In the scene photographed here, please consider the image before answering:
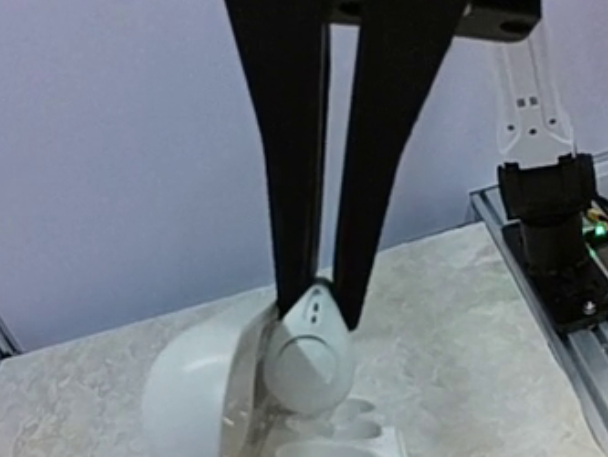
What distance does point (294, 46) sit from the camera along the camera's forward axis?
0.097 meters

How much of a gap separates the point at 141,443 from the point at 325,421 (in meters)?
0.531

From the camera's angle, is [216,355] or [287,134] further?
[287,134]

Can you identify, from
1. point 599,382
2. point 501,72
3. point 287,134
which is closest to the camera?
point 287,134

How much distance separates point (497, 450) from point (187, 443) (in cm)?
41.5

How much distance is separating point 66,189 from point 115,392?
0.944ft

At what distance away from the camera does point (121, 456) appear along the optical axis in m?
0.567

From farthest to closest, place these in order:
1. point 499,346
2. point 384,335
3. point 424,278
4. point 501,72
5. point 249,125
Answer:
point 249,125 → point 424,278 → point 384,335 → point 499,346 → point 501,72

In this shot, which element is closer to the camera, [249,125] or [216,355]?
[216,355]

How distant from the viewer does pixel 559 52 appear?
0.707 m

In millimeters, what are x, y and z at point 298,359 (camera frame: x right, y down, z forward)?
(-1, 21, 100)

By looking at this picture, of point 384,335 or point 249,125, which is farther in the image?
point 249,125

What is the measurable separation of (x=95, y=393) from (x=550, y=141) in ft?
1.824

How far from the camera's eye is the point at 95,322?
0.885m

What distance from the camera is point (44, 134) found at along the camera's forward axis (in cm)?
76.1

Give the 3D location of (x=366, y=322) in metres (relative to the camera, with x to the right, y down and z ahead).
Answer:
(0.064, 0.097, 0.633)

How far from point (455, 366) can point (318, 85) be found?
47.1 centimetres

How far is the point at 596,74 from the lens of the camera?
0.715 m

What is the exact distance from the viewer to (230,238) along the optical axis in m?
0.819

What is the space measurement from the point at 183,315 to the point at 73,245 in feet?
0.643

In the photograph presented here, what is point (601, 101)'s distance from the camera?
73.1 cm

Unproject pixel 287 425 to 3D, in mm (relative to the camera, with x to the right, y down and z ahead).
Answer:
(-3, 32, 99)

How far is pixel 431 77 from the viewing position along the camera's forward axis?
9.6cm
